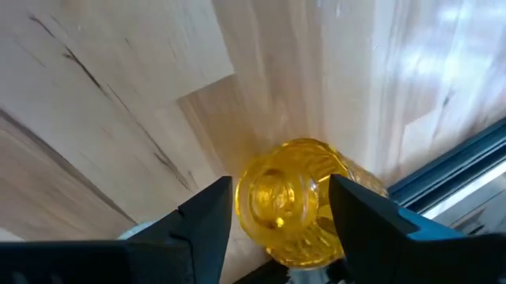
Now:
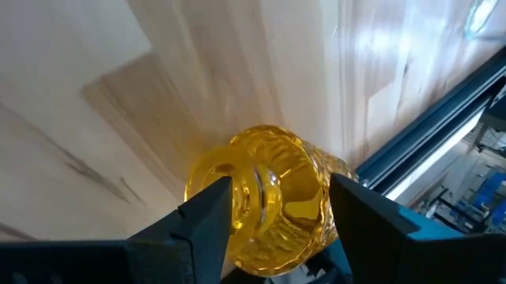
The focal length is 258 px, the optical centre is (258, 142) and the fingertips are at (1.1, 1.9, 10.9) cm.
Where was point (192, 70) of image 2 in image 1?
[259, 91]
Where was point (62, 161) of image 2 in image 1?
[152, 152]
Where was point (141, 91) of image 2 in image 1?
[219, 105]
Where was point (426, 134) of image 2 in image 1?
[460, 166]
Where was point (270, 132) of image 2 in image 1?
[312, 145]
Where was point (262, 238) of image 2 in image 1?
[301, 234]
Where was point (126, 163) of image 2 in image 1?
[196, 160]
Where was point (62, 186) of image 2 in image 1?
[148, 172]
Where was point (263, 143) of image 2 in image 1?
[305, 154]
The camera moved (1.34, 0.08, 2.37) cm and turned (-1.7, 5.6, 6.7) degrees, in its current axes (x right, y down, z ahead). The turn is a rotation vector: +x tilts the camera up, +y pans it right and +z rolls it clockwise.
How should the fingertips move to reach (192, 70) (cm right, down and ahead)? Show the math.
Same point in image 1: (259, 91)
Lens distortion: small
Corrected for the turn = (259, 91) rotated by (1.7, -5.6, -6.7) degrees = (227, 84)
Disparity in x = 227 − 192 = 35 px
Pixels from centre = 227 − 258 = -31 px
Depth = (focal length × move right − pixels from centre × move ahead) ÷ disparity = (258 × 1.34 − (-31) × 2.37) ÷ 35 = (345.72 − (-73.47)) ÷ 35 = 419.19 ÷ 35 = 12.0 cm
Right of the camera = (x − centre x) × depth ÷ focal length = (192 − 258) × 12.0 ÷ 258 = -3.1 cm
Down from the camera = (y − centre y) × depth ÷ focal length = (70 − 142) × 12.0 ÷ 258 = -3.3 cm
From the fingertips = (right, down, depth) − fingertips = (-3.1, -3.3, 12.0) − (1.1, 1.9, 10.9) = (-4.2, -5.2, 1.1) cm
If I closed now, would that point be between the fingertips? no
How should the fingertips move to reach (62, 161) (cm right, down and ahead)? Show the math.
Same point in image 1: (152, 152)
Lens distortion: small
Corrected for the turn = (152, 152) rotated by (1.7, -5.6, -6.7) degrees = (123, 159)
Disparity in x = 123 − 62 = 61 px
Pixels from centre = 123 − 258 = -135 px
Depth = (focal length × move right − pixels from centre × move ahead) ÷ disparity = (258 × 1.34 − (-135) × 2.37) ÷ 61 = (345.72 − (-319.95)) ÷ 61 = 665.67 ÷ 61 = 10.9 cm
Right of the camera = (x − centre x) × depth ÷ focal length = (62 − 258) × 10.9 ÷ 258 = -8.3 cm
Down from the camera = (y − centre y) × depth ÷ focal length = (161 − 142) × 10.9 ÷ 258 = 0.8 cm
From the fingertips = (right, down, depth) − fingertips = (-8.3, 0.8, 10.9) − (1.1, 1.9, 10.9) = (-9.4, -1.1, 0.0) cm
If I closed now, would that point be between the fingertips? no
